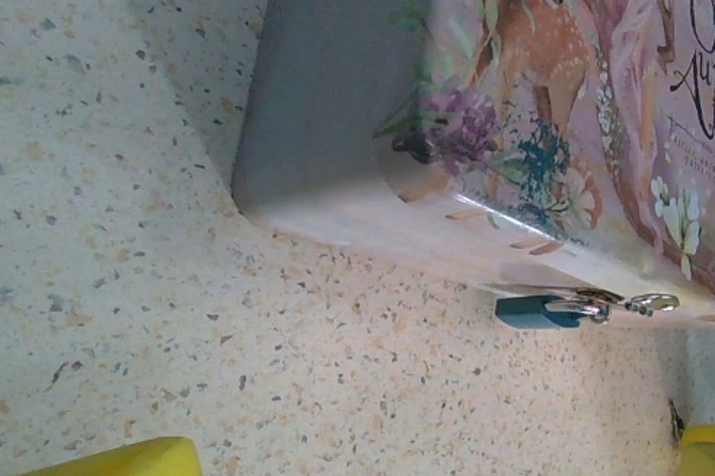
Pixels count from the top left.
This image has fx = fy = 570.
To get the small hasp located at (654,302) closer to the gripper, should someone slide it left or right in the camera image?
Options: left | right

left

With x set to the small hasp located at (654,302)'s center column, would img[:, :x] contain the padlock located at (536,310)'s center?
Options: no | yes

yes

